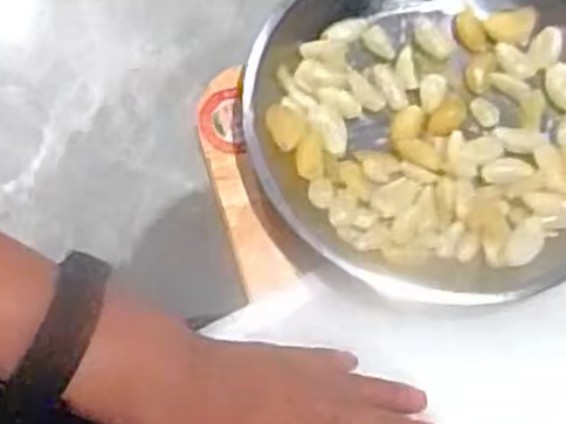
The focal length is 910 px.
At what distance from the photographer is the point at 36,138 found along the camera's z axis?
1.104 meters

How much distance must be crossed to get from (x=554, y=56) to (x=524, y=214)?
107 mm

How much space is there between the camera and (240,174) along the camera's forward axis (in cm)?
53.0

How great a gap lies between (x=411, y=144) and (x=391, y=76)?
1.86 inches

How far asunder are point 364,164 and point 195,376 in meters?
0.200

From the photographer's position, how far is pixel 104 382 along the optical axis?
13.74 inches

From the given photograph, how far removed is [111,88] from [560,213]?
2.368ft

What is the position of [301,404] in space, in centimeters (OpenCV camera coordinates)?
(0.8, 8.6, 40.9)

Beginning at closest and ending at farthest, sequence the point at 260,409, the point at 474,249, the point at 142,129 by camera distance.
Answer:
the point at 260,409
the point at 474,249
the point at 142,129

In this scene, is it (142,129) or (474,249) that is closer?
(474,249)

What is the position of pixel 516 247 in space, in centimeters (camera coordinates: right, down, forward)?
(12.8, 1.9, 51.6)

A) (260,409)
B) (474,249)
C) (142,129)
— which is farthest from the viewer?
(142,129)

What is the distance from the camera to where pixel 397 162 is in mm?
535

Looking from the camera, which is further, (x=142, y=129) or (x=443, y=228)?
(x=142, y=129)

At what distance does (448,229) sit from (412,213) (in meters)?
0.022

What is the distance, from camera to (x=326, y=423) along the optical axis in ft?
1.374

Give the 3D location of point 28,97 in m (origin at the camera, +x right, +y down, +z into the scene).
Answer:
(-0.317, -0.143, 1.110)

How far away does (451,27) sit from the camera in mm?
567

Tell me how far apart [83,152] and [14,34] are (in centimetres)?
18.4

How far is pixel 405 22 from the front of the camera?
0.567 m

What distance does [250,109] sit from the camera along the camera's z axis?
543 millimetres

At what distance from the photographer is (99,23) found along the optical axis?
45.41 inches

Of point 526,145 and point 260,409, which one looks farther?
point 526,145
